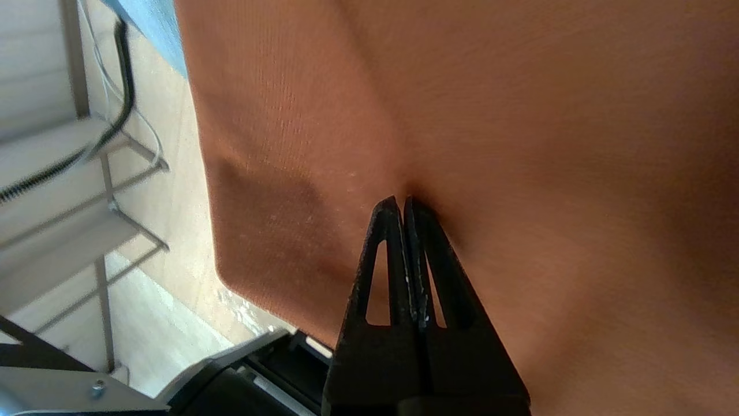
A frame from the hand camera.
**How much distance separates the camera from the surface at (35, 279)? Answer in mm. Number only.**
1383

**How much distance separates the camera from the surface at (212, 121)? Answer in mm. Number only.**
144

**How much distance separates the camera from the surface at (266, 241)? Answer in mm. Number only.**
161

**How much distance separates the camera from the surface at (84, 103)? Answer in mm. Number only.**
1295

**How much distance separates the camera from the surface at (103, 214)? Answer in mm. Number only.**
1581

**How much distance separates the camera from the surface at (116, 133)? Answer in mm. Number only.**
1318

